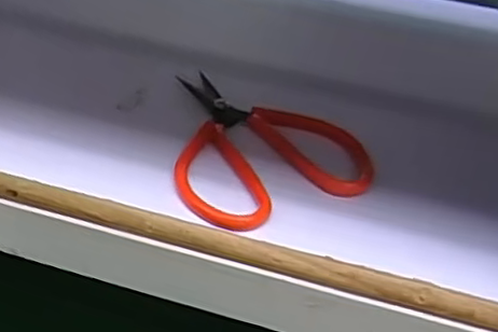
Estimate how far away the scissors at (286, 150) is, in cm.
35.8
